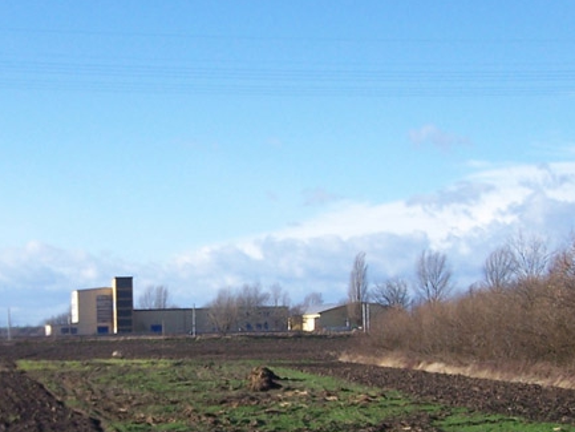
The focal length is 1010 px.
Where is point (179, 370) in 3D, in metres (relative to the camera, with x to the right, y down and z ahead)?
(-5.36, 7.69, 49.64)

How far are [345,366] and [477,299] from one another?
8065 millimetres

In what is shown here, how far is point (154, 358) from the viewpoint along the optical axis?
65868mm

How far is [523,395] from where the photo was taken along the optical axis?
3103cm

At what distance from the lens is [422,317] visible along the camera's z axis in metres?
55.8

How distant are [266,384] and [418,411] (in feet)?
33.2

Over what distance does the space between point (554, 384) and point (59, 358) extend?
143 ft

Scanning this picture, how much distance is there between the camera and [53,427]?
27995 mm

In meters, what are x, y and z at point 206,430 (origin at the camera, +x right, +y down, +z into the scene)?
(-2.07, 5.48, 25.40)

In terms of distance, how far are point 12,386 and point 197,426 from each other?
19953 millimetres

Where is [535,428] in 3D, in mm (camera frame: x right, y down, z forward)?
(5489, 4725, 22465)

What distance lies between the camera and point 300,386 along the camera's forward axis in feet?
123

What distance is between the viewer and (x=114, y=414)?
30.8 m

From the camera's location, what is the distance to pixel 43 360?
67.3 meters

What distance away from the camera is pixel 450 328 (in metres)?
50.8

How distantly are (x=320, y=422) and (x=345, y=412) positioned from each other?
82.5 inches

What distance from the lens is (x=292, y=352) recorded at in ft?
242
